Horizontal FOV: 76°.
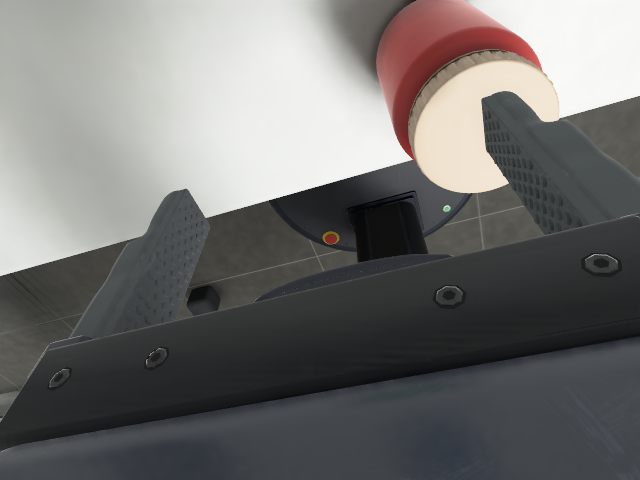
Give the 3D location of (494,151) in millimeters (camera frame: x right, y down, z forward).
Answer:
(57, -29, 133)

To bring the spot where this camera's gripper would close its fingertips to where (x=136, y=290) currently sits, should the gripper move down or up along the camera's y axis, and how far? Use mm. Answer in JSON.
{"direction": "down", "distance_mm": 41}

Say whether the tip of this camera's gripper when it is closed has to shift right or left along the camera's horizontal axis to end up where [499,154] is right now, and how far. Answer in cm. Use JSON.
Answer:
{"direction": "right", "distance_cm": 5.4}

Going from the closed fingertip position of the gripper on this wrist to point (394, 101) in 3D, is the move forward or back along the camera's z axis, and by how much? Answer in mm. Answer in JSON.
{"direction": "forward", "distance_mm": 56}

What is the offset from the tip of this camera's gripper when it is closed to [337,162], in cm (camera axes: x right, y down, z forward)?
(1.1, -3.8, 18.7)

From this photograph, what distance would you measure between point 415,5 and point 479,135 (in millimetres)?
119

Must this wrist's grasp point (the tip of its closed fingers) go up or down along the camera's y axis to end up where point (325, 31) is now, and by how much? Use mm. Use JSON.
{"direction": "up", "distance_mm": 116}

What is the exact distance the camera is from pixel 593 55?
0.29 metres

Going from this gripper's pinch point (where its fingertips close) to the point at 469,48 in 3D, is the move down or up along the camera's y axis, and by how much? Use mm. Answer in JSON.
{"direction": "up", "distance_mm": 60}

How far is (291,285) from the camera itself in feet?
1.69

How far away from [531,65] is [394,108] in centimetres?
6.5

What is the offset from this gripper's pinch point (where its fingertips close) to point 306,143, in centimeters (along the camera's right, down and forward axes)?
(-1.5, -5.2, 17.7)

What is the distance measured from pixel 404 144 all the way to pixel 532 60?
6.9 centimetres

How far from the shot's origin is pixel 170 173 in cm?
35.0

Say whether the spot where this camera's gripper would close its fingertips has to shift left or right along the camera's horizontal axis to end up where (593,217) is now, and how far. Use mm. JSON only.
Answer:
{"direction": "right", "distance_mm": 50}

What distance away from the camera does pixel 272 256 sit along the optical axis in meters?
1.55

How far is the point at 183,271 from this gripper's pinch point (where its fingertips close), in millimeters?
65

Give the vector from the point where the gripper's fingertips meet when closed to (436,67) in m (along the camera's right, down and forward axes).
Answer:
(0.050, -0.053, 0.035)

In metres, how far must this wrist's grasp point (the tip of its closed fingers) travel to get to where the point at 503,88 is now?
0.09

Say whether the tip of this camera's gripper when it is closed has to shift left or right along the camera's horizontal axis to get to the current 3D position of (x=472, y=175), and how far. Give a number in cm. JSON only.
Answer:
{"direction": "right", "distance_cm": 7.1}
